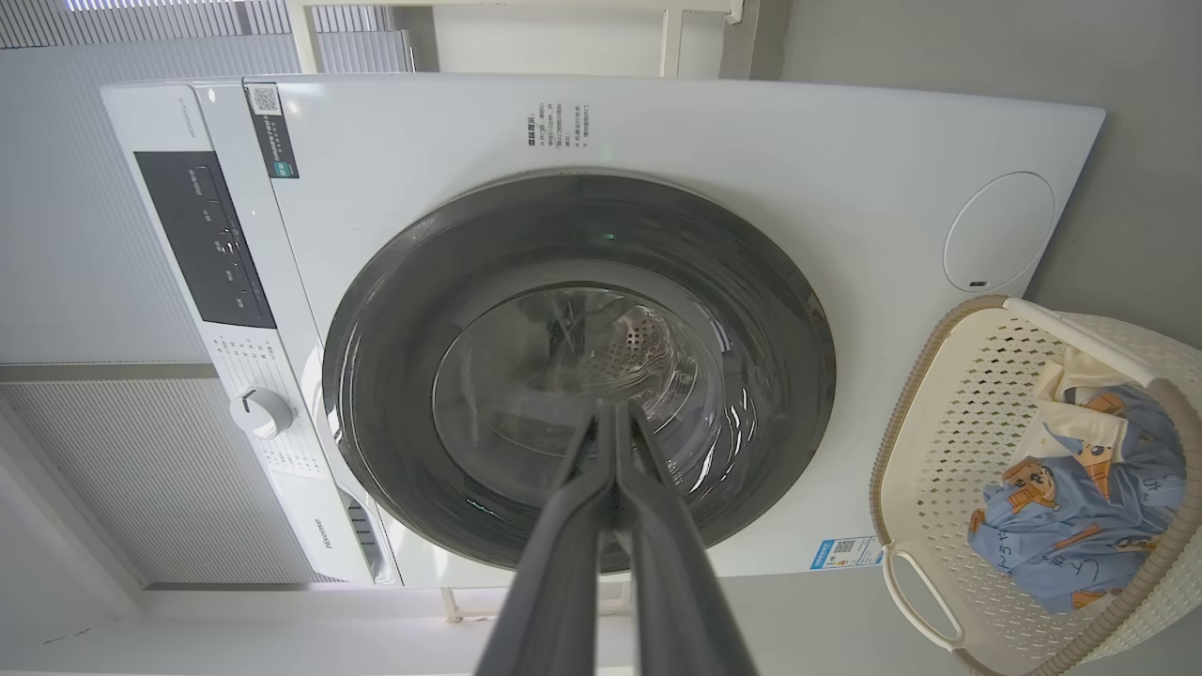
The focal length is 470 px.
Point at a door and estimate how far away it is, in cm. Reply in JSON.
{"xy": [393, 311], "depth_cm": 36.2}
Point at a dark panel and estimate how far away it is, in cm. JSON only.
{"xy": [203, 240], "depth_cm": 37.8}
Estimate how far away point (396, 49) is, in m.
0.96
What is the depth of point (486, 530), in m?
0.53
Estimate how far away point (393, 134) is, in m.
0.34
